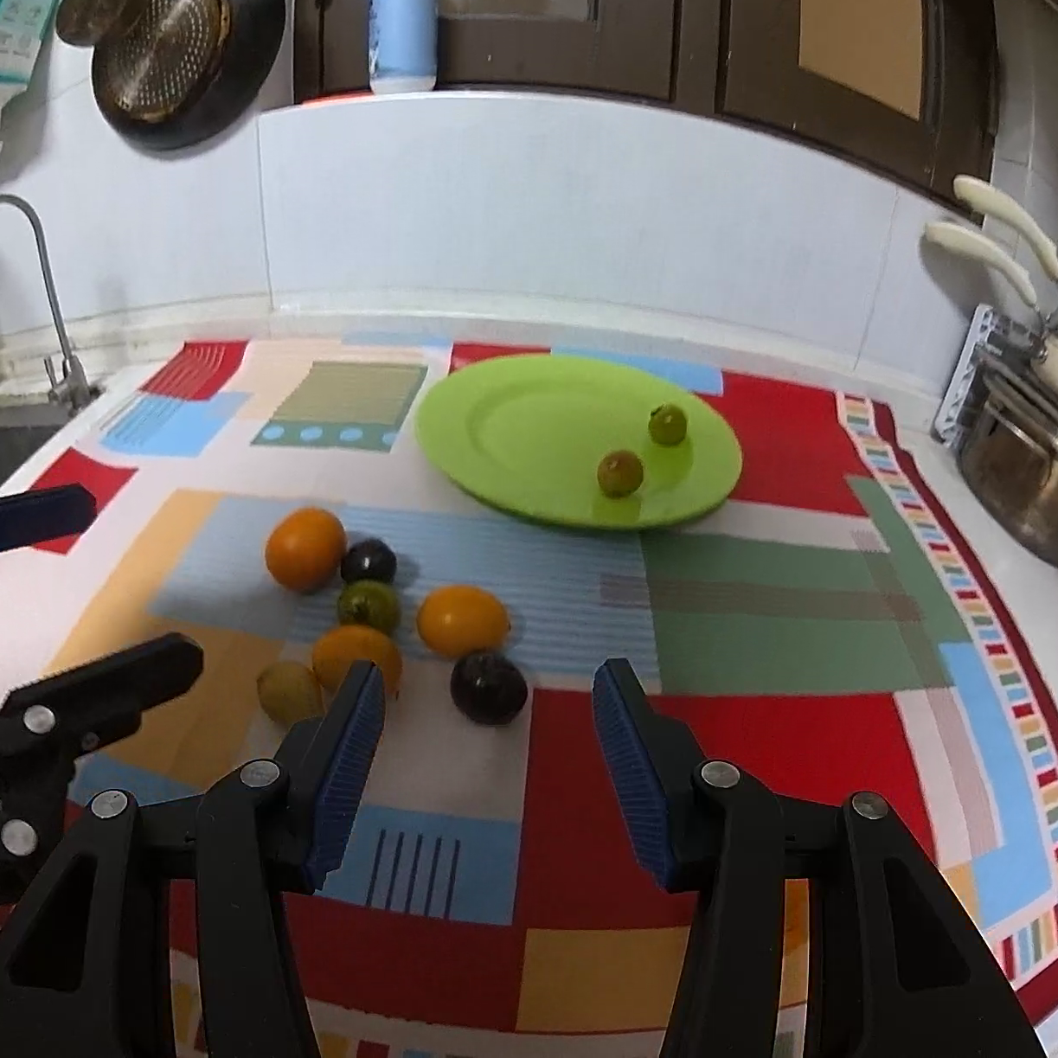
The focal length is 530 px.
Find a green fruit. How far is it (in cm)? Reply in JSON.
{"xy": [368, 603], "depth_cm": 21.5}
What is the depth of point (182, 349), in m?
0.460
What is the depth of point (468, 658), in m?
0.199
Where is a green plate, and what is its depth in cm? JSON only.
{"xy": [522, 431], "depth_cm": 36.1}
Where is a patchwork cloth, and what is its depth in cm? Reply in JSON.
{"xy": [824, 630], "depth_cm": 23.7}
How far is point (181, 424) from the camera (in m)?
0.375
